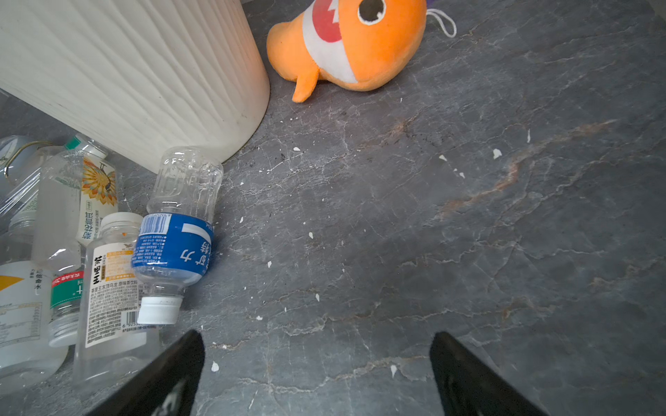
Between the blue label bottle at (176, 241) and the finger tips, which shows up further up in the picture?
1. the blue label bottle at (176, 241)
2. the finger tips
1
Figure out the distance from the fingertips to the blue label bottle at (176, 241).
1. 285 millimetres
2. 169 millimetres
2
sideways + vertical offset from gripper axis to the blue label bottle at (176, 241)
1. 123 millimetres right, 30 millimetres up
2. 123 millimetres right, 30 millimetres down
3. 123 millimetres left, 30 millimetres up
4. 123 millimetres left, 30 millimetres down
4
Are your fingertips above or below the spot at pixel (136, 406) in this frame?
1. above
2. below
1
